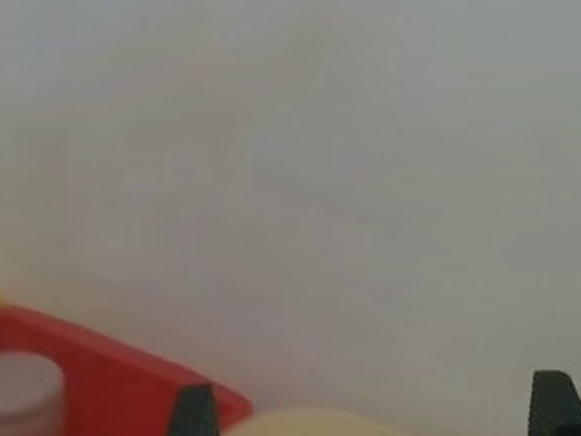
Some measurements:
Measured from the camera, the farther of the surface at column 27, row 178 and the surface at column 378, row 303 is the surface at column 27, row 178.
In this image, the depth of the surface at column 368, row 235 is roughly 38 centimetres.
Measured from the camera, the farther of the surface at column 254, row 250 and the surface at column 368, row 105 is the surface at column 254, row 250.
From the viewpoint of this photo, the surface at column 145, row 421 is 39 centimetres away.
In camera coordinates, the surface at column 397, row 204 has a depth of 37 centimetres.
